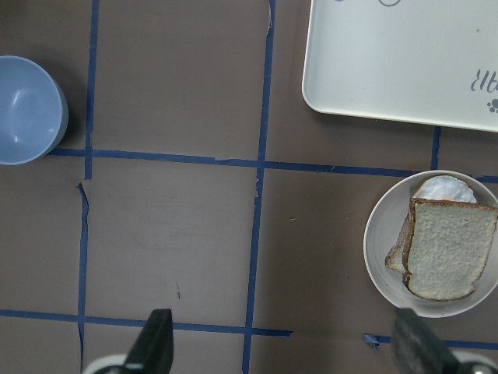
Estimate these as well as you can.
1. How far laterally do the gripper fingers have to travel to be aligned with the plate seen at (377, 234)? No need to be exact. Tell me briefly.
Approximately 16 cm to the right.
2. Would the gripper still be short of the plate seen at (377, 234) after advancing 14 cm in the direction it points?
yep
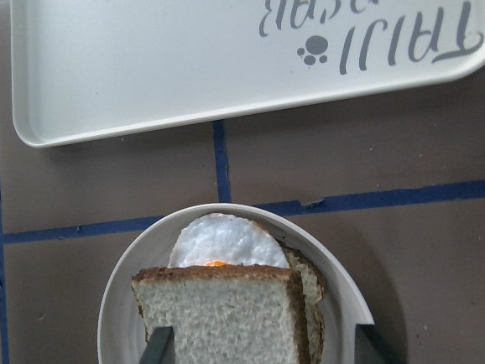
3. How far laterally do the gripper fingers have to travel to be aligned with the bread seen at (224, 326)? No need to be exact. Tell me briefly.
Approximately 2 cm to the left.
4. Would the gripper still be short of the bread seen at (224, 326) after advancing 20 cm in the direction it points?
nope
